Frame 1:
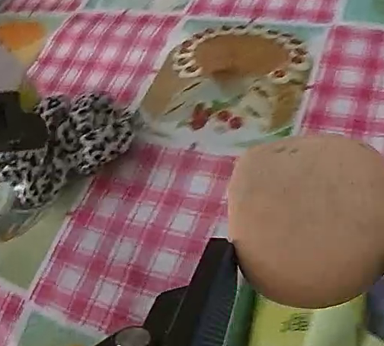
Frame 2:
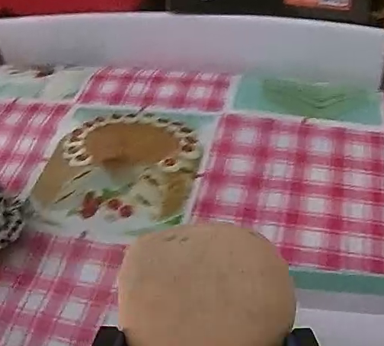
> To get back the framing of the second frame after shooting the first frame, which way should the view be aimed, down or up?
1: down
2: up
2
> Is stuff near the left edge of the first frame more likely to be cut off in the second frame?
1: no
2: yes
2
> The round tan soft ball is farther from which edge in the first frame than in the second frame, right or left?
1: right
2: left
2
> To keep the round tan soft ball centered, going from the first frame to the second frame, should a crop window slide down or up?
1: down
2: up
1
